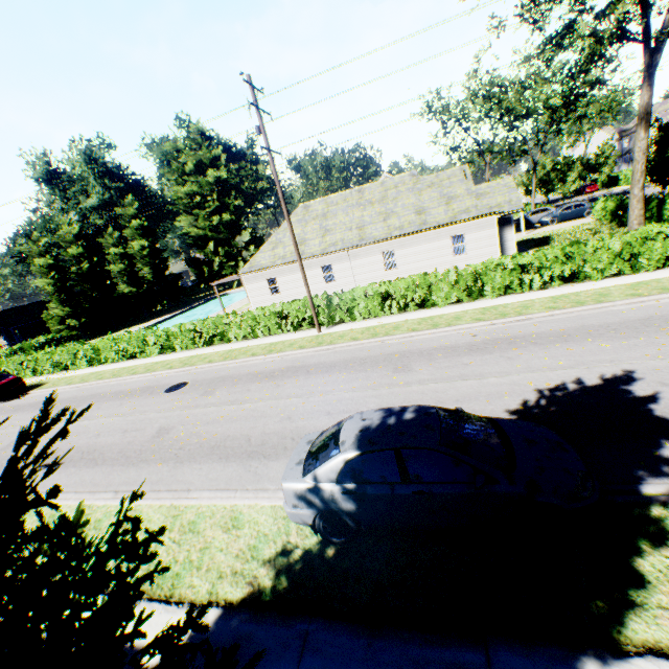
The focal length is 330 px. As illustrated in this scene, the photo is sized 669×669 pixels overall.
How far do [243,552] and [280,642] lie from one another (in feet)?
5.74

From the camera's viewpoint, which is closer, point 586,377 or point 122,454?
point 586,377

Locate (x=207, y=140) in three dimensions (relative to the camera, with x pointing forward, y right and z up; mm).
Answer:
(50719, -19257, 29401)

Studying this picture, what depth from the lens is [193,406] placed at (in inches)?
510

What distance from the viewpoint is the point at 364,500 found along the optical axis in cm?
521

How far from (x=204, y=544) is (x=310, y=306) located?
40.6 feet

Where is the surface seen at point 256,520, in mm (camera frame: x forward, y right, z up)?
(6562, -1528, -3640)

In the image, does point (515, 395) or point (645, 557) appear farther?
point (515, 395)

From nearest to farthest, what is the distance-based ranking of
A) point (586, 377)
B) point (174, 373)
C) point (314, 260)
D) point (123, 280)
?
1. point (586, 377)
2. point (174, 373)
3. point (314, 260)
4. point (123, 280)

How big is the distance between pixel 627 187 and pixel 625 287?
171 ft

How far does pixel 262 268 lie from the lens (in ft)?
91.9

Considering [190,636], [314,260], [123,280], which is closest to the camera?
[190,636]

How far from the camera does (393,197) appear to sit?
26844 mm

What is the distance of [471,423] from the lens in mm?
5789

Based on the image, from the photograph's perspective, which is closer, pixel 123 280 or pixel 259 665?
pixel 259 665

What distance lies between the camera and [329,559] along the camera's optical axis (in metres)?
5.38

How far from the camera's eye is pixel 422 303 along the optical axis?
17.7 m

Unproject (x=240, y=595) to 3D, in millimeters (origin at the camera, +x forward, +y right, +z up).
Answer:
(5191, -1452, -4048)

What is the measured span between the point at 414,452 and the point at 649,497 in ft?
11.8

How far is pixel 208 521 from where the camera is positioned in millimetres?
6859

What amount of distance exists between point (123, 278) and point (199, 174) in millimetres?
19492

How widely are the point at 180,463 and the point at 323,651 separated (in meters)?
6.63

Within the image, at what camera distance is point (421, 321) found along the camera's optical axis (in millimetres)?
15383
